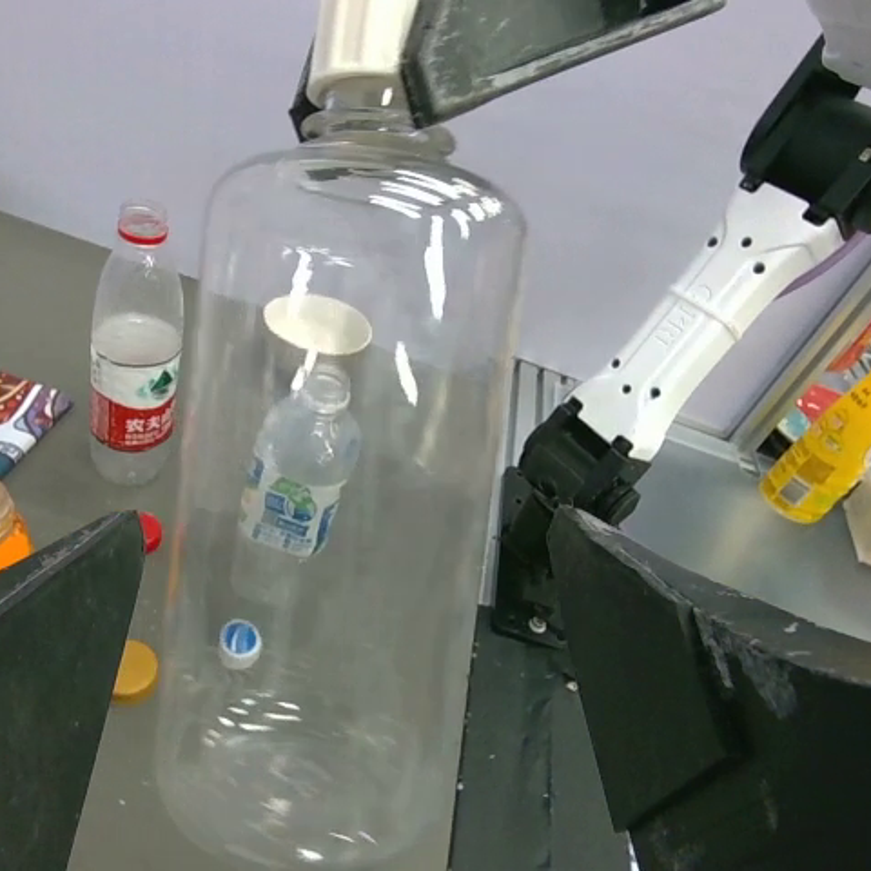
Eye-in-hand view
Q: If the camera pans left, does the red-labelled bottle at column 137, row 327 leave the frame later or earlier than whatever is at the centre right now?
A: Later.
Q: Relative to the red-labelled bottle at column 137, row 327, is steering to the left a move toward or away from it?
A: Toward.
